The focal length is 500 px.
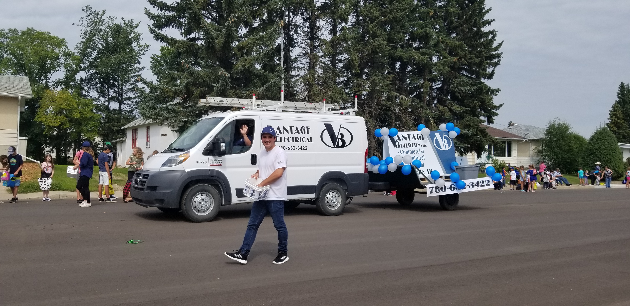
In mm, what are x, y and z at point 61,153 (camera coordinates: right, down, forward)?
(-24773, 38, 48562)

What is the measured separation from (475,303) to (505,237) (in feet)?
14.8

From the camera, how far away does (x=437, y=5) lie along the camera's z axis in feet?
120

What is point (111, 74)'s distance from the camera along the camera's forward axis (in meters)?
53.1

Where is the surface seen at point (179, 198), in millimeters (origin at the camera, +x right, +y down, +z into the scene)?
(-2697, 905, 9898)

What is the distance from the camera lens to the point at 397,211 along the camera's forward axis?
13406 mm

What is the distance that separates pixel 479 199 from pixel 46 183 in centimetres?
1477

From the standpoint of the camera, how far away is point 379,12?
30.9 m

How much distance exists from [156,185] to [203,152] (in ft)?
3.70

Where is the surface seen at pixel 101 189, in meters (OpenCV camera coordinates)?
(-6.35, 1.08, 14.76)

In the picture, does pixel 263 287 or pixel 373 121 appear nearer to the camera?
pixel 263 287

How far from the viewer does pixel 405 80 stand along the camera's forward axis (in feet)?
115

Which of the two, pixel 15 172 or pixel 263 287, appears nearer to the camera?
pixel 263 287

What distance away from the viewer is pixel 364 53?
3069cm

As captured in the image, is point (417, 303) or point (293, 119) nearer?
point (417, 303)

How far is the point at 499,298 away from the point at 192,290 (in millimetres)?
3303

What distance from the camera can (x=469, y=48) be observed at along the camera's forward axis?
36875mm

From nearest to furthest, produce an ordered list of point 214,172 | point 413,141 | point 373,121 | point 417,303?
point 417,303 → point 214,172 → point 413,141 → point 373,121

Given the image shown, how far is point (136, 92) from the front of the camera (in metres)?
23.8

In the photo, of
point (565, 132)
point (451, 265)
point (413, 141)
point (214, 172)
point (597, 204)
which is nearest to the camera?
point (451, 265)

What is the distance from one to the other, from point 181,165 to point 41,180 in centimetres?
704

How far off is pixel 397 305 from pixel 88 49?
182ft

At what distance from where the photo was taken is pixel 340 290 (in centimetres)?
549
